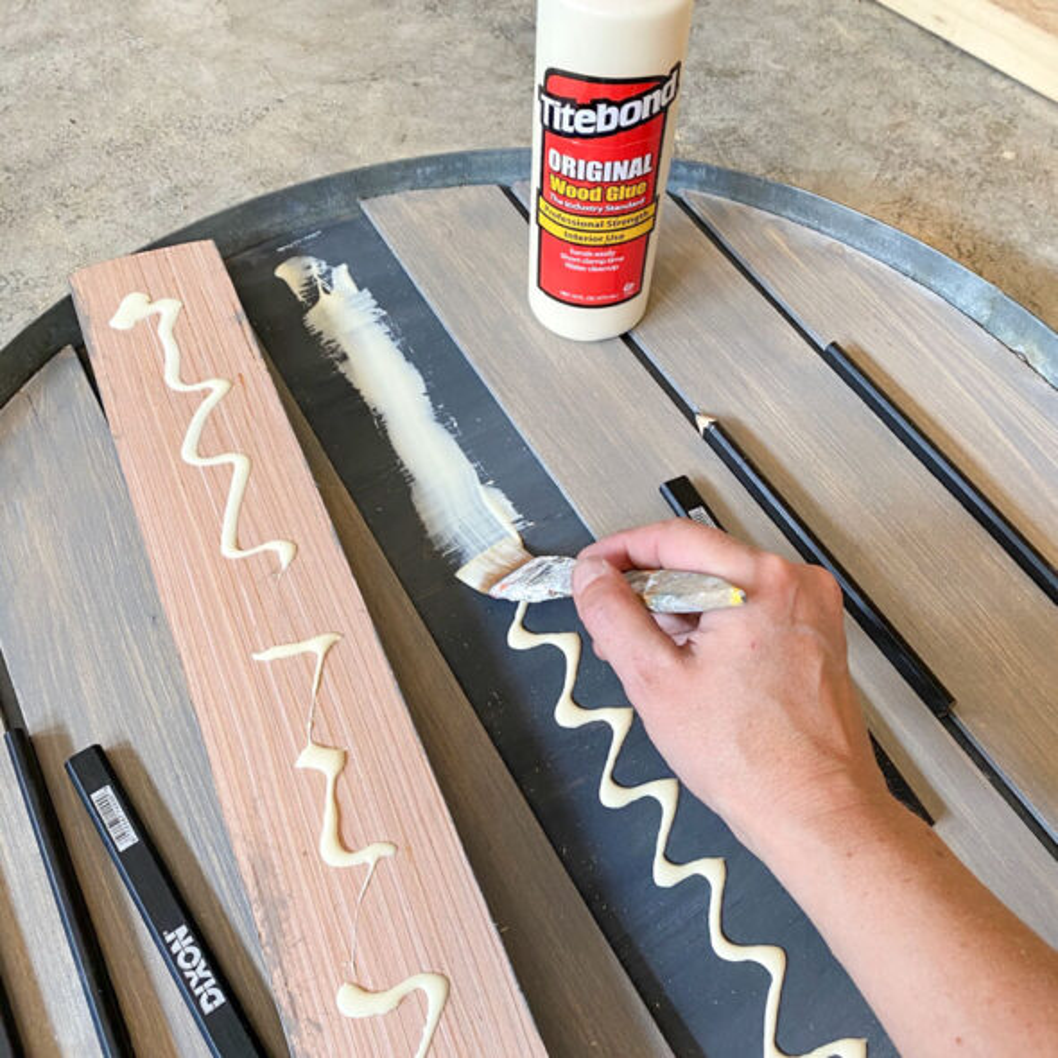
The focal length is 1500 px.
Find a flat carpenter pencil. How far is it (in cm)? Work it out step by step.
Pixel: (832, 565)
Opposite edges: (700, 415), (947, 712)
Apparent size = √((947 − 700)² + (712 − 415)²) = 386 px
Actual size ≈ 16.7 cm
Depth = focal length × actual size / apparent size = 1500 × 16.7 / 386 = 64.9 cm
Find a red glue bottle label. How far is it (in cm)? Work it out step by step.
Pixel: (598, 183)
Opposite edges: (583, 307), (610, 79)
Apparent size = √((610 − 583)² + (307 − 79)²) = 230 px
Actual size ≈ 9.9 cm
Depth = focal length × actual size / apparent size = 1500 × 9.9 / 230 = 64.6 cm
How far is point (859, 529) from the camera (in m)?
0.668
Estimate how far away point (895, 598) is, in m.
0.648
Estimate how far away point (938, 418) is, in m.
0.702
